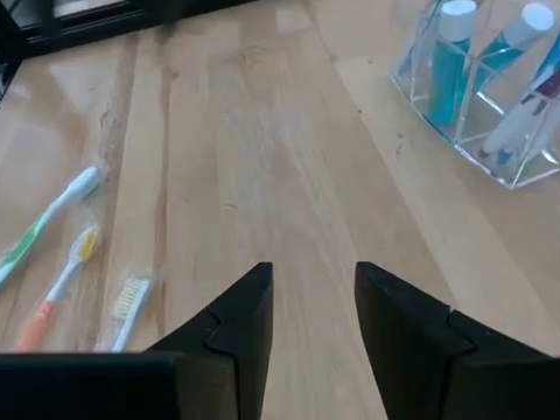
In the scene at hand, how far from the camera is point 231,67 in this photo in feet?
1.461

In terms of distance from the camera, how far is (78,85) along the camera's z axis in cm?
47.8

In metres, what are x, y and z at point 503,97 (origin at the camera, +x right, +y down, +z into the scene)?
(0.198, -0.100, 0.335)

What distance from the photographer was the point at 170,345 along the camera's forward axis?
6.0cm

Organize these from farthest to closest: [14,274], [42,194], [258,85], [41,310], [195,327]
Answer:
[258,85]
[42,194]
[14,274]
[41,310]
[195,327]

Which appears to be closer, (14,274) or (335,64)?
(14,274)

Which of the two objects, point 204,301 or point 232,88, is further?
point 232,88

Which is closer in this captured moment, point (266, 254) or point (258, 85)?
point (266, 254)

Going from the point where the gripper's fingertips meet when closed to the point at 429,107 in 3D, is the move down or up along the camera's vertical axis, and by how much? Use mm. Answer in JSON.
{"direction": "up", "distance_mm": 106}

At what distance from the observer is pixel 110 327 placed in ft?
0.845

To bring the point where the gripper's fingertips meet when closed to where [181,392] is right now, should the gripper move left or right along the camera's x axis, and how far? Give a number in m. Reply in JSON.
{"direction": "left", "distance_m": 0.019}

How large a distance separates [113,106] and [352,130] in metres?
0.277

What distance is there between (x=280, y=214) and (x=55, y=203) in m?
0.200

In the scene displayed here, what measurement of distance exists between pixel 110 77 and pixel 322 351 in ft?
1.415

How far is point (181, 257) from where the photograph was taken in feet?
0.937

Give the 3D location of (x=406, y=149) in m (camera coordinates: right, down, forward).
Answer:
(0.106, -0.050, 0.318)

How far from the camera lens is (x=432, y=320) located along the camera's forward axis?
70 millimetres

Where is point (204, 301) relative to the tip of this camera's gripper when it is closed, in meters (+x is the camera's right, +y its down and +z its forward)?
(-0.062, 0.044, 0.150)

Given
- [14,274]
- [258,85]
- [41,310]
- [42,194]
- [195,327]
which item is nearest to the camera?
[195,327]

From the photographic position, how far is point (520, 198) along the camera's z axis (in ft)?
0.888

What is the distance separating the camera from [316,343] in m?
0.230

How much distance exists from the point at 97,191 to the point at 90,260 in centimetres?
7.7

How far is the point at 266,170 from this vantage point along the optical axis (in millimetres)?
329

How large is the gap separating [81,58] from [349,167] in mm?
433

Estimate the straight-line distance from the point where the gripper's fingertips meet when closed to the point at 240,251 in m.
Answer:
0.176

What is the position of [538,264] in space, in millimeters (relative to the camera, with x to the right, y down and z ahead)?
(163, 34, 239)

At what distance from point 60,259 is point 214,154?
0.157 metres
